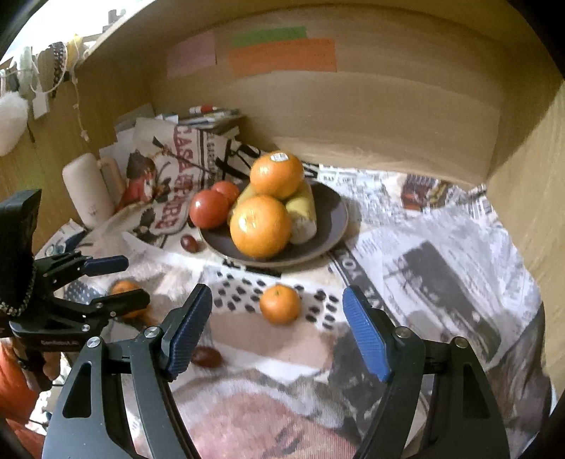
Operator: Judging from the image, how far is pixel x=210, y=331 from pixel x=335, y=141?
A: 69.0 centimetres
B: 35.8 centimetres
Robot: B
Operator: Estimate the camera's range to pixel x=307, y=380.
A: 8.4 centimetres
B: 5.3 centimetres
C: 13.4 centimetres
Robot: C
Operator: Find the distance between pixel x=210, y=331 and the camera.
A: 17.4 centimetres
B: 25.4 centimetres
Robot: A
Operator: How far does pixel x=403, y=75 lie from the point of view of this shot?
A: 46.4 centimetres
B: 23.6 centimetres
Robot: B
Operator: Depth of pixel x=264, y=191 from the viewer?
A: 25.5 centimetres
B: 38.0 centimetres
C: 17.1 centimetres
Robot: A
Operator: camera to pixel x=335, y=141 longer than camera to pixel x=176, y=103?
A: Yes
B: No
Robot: B
